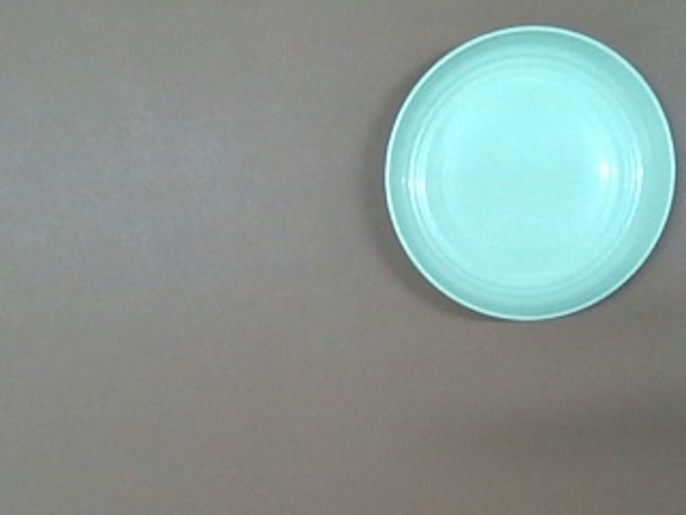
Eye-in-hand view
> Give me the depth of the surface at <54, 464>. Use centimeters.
63 centimeters
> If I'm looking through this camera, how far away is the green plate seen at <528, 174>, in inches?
23 inches
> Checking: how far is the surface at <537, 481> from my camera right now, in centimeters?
61 centimeters
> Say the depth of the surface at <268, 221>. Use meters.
0.62 meters
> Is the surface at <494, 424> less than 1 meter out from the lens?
yes
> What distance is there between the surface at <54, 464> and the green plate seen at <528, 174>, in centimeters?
42 centimeters
